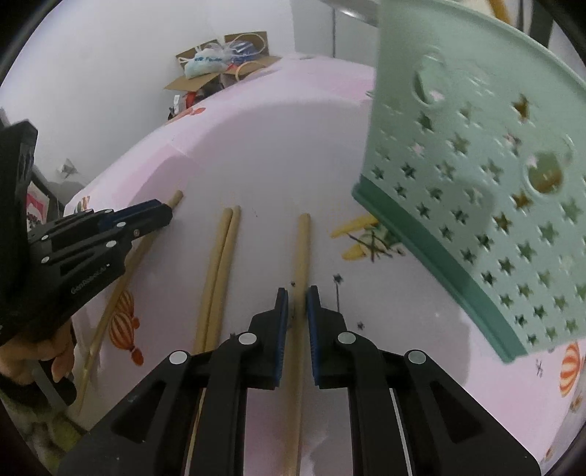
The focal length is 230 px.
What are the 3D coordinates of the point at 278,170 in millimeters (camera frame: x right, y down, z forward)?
(-18, -59, 182)

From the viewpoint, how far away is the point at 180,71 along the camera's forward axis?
2.721 feet

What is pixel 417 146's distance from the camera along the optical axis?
0.10 meters

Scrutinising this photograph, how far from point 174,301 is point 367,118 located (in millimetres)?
256

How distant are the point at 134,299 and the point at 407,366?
17.5 centimetres

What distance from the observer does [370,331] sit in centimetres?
11.8

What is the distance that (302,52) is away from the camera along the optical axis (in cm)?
73.7

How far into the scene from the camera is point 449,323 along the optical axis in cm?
11.4

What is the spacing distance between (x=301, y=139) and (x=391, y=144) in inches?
4.48

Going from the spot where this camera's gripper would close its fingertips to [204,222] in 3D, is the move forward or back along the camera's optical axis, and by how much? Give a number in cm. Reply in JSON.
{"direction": "forward", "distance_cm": 3.2}

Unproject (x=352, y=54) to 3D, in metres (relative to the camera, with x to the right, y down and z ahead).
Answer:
(0.258, -0.898, 0.784)

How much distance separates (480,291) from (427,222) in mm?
56

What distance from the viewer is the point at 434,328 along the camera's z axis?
11.4 cm

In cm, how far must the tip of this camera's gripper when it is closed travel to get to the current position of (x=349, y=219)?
6.7

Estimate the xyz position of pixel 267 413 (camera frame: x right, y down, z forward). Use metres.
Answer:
(-0.018, 0.096, 0.097)

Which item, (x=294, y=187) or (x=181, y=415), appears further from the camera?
(x=294, y=187)

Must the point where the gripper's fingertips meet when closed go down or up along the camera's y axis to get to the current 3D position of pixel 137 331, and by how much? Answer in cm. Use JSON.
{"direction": "down", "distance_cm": 2.9}

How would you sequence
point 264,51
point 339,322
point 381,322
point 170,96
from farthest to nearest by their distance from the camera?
point 170,96 > point 264,51 > point 381,322 > point 339,322

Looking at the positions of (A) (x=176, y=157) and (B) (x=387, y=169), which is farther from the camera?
(A) (x=176, y=157)

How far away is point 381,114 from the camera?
0.332ft

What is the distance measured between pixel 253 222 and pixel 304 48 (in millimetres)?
1018

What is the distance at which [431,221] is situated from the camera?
0.12 metres

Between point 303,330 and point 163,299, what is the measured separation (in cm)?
9.7

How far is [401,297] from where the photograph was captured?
0.13 metres

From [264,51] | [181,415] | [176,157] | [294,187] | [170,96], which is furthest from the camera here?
[170,96]

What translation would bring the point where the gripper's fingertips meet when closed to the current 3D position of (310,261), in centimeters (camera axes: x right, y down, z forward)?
(0.6, -2.3, 1.2)

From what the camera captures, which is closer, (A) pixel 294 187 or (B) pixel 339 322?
(B) pixel 339 322
